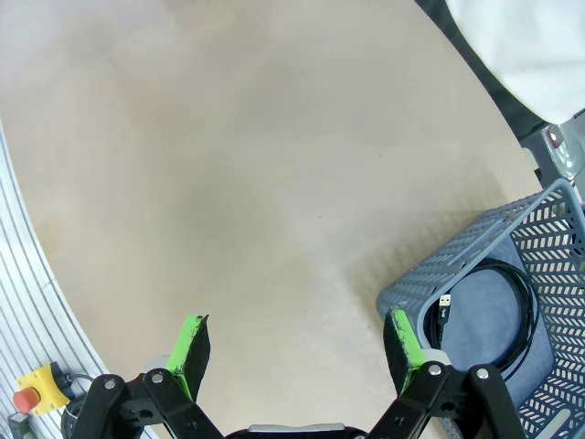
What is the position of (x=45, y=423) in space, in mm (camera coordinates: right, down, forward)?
(-349, 278, 308)

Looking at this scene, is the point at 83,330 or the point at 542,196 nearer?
the point at 542,196

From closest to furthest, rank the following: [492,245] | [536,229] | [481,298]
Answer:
[492,245], [536,229], [481,298]

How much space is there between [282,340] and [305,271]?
0.077 meters

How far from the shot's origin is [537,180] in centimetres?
38.0

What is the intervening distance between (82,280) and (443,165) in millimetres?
440

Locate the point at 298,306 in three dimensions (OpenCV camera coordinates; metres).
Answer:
(0.005, 0.083, 0.336)

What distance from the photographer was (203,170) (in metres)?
0.339

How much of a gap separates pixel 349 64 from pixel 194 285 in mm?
311

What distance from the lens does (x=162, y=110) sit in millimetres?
340

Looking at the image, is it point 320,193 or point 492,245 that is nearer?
point 492,245

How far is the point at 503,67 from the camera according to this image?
0.354 m

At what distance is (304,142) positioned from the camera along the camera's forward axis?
1.151 feet

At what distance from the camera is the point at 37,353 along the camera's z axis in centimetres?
30.6

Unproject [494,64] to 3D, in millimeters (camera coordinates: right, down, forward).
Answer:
(278, -223, 358)

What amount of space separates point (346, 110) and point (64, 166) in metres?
0.341

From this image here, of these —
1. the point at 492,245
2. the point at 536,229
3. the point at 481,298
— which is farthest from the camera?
the point at 481,298

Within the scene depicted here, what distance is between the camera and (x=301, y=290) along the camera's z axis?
13.29 inches

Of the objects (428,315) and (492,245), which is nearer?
(492,245)

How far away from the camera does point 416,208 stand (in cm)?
35.6

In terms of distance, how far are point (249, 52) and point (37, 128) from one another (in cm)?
29.0

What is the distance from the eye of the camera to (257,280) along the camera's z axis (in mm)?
334

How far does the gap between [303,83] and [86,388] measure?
1.451ft
